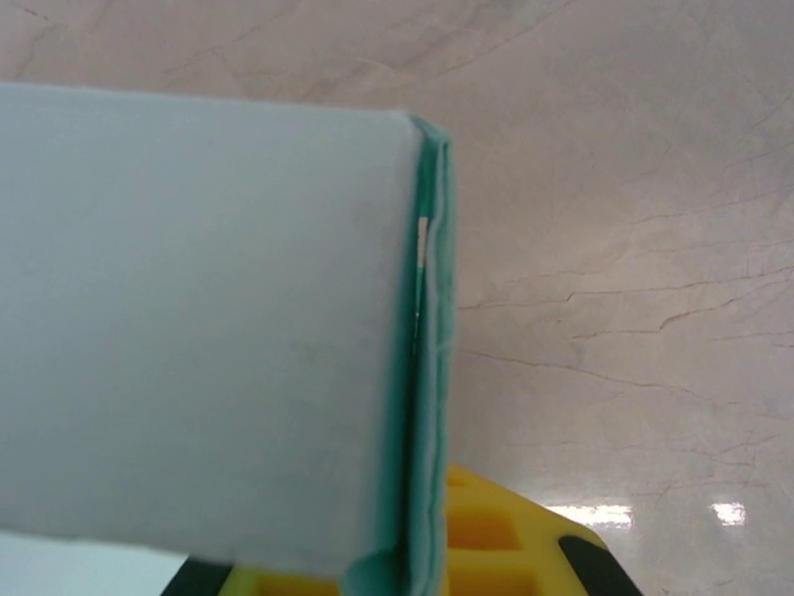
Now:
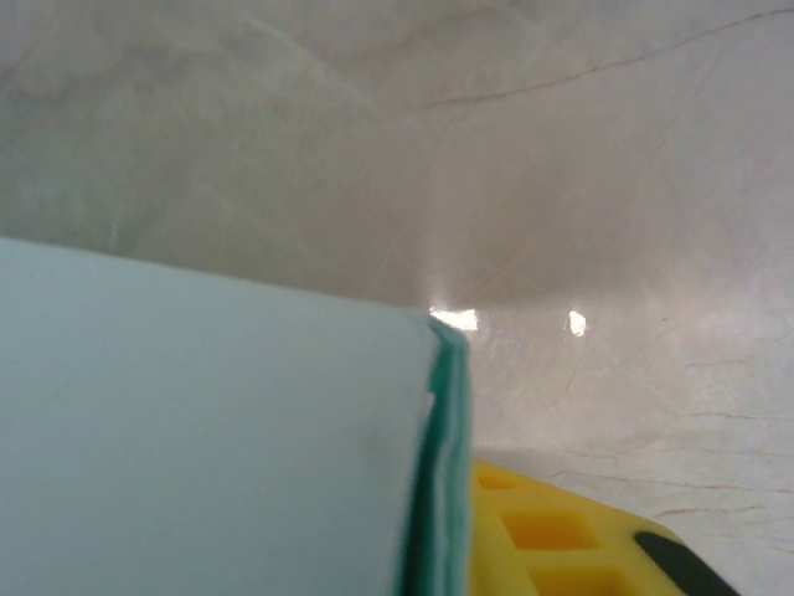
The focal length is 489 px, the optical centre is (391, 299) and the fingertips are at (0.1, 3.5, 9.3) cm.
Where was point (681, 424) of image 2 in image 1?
[638, 229]
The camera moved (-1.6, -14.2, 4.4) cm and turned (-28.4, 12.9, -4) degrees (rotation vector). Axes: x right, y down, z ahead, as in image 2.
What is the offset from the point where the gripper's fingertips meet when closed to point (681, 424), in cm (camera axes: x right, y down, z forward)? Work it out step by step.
Same point in image 1: (638, 229)
Lens distortion: small
Without the rotation = (638, 229) rotated by (28.4, -12.9, 4) degrees = (559, -24)
Parallax in y = -24 - 424 = -448 px
Pixels from centre = -24 - 299 = -323 px
Depth = (focal length × move down - pixels from centre × move ahead) / parallax = (489 × (-14.2) - (-323) × 4.4) / (-448) = (-6943.8 - (-1421.2)) / (-448) = -5522.6 / (-448) = 12.3 cm
Right of the camera = (x - centre x) × depth / focal length = (681 - 391) × 12.3 / 489 = 7.3 cm
Down from the camera = (y - centre y) × depth / focal length = (424 - 299) × 12.3 / 489 = 3.1 cm
Offset = (right, down, depth) - fingertips = (7.3, 3.1, 12.3) - (0.1, 3.5, 9.3) = (7.2, -0.4, 3.0) cm
Would the fingertips close on that exact spot? no
